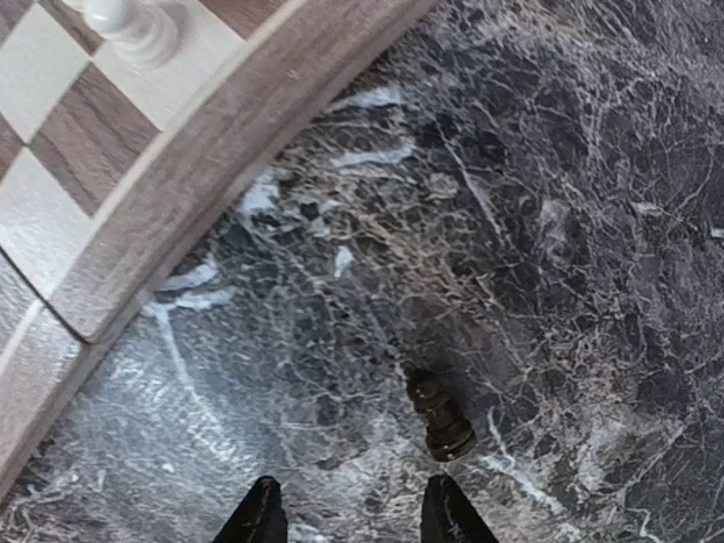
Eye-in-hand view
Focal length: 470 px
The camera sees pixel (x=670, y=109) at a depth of 5 inches.
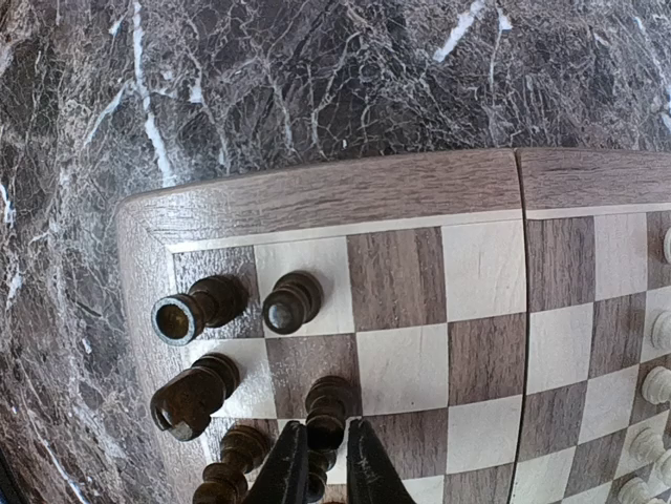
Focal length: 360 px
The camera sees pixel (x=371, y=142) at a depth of 5 inches.
